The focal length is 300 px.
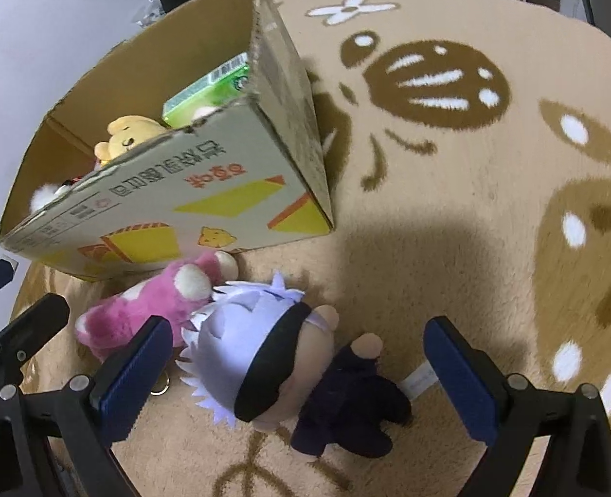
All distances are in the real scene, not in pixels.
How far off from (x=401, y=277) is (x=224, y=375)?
0.103 meters

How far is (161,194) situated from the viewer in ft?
0.386

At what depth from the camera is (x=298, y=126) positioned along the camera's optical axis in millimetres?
136

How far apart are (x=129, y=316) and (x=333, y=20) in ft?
1.138

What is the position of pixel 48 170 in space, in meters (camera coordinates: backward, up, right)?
(-0.199, 0.070, -0.244)

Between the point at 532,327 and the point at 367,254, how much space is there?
0.105 metres

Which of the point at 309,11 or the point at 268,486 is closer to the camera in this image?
the point at 268,486

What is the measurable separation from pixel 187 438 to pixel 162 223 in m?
0.140

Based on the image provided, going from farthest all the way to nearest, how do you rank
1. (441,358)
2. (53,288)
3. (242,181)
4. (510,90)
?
(53,288), (510,90), (242,181), (441,358)

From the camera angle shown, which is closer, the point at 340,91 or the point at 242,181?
the point at 242,181

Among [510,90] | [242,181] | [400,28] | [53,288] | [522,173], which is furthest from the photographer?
[53,288]

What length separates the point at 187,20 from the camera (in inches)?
6.10

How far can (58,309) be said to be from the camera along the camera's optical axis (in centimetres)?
10.8

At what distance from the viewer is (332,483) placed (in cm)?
12.7

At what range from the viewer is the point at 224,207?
0.137 metres

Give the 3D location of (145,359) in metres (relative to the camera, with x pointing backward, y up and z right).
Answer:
(-0.086, -0.038, -0.053)

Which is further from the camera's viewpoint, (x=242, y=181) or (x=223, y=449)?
(x=223, y=449)

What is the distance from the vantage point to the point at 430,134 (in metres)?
0.180

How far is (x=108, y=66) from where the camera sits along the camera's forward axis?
0.564 ft

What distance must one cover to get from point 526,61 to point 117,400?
1.126ft

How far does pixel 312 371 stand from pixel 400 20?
0.324 meters

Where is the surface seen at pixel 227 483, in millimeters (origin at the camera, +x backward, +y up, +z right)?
(-141, -147, -47)

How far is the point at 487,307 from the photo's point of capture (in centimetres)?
13.5
